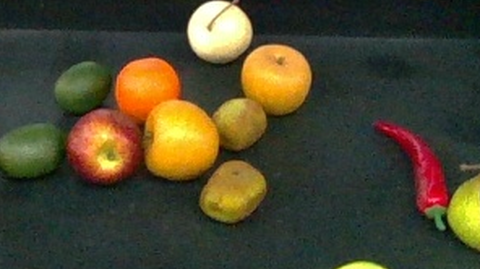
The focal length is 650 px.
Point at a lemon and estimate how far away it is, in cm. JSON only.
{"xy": [467, 211], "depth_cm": 60.8}
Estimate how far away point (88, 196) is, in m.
0.673
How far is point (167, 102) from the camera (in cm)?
70.8
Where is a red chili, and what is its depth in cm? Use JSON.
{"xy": [419, 164], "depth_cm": 69.4}
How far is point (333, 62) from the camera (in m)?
0.898
